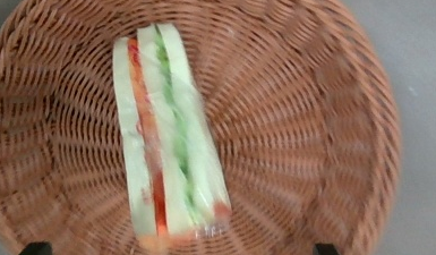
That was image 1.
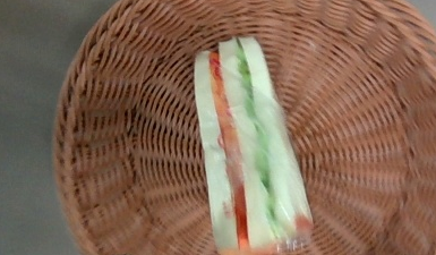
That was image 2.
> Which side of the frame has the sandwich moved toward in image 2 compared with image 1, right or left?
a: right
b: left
a
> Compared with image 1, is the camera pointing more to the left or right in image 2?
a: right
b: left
b
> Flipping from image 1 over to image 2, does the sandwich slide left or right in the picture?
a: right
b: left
a
